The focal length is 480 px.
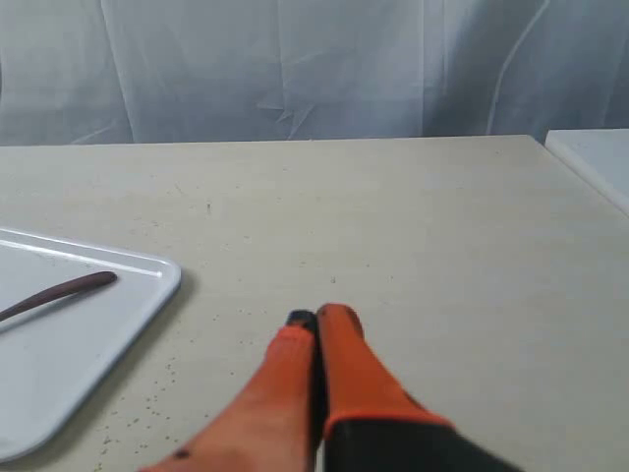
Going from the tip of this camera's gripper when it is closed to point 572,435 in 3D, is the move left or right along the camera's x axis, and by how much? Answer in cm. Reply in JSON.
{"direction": "right", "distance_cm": 15.5}

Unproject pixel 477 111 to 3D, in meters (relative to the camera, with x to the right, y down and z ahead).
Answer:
(0.268, -0.171, 0.797)

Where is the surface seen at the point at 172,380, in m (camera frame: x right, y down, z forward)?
(-0.095, 0.111, 0.330)

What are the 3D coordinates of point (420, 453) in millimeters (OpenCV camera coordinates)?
(13, 30, 61)

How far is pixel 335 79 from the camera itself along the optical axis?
75.9 cm

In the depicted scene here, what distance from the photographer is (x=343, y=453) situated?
0.206 ft

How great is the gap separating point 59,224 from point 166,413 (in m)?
0.276

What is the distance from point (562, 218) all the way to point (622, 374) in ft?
0.671

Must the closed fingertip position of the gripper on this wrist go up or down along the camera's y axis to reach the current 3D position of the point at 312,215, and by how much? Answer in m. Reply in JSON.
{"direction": "up", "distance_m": 0.034}

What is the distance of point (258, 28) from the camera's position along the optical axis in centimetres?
71.1

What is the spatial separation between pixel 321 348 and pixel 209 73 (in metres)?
0.711

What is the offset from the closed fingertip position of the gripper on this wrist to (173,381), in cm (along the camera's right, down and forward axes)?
(-9.6, 7.8, 21.0)

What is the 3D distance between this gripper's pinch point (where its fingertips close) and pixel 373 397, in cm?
4.4

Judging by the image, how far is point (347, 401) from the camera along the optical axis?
7.6 cm

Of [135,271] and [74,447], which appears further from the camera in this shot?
[135,271]

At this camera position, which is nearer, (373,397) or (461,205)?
(373,397)

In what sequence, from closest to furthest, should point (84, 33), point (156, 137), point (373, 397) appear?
point (373, 397), point (84, 33), point (156, 137)

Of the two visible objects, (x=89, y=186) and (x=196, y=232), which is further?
(x=89, y=186)

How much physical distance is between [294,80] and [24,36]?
396mm

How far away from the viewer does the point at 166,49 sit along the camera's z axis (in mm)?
723

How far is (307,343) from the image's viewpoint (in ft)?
0.318

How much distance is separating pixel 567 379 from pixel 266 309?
22.0 cm

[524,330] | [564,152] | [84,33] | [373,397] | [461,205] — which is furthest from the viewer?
[84,33]

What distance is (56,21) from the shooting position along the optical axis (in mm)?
698

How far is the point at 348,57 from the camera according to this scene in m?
0.741

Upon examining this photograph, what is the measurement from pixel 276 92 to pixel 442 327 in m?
0.511

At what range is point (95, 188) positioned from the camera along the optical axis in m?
0.561
